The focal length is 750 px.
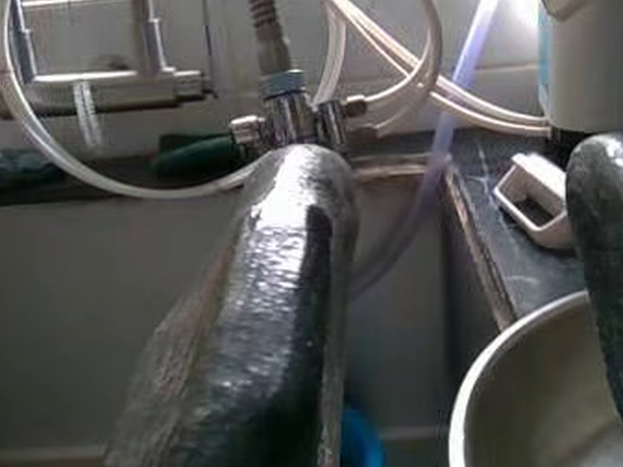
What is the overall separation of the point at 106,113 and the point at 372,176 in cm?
19.8

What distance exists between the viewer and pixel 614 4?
0.375 m

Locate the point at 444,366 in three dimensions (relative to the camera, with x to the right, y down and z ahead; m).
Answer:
(0.099, 0.098, 0.547)

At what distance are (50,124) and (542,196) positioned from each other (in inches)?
14.08

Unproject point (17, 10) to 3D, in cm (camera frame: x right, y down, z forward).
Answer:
(-21.1, -16.1, 51.6)

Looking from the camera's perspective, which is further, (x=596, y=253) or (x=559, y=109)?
(x=559, y=109)

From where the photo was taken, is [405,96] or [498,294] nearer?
[498,294]

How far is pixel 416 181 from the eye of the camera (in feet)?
1.669

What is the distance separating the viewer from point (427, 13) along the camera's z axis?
0.376m

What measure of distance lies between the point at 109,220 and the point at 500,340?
1.291ft

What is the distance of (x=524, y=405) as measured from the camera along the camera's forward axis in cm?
20.3

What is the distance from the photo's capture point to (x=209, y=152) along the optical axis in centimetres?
51.4

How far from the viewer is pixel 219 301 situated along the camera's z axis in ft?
0.210

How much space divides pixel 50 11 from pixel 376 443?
402 mm

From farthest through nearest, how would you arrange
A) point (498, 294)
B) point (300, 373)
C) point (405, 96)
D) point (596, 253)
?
point (405, 96) > point (498, 294) > point (596, 253) > point (300, 373)

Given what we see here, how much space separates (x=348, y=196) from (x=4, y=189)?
0.519 metres

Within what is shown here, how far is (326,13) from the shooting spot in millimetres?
529

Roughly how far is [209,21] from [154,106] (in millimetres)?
74

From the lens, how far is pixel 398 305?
0.546 m

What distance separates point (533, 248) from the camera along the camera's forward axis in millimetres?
350

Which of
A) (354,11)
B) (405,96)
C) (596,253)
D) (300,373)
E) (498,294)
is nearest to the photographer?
(300,373)

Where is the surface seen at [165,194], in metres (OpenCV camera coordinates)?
(-0.101, -0.028, 0.509)
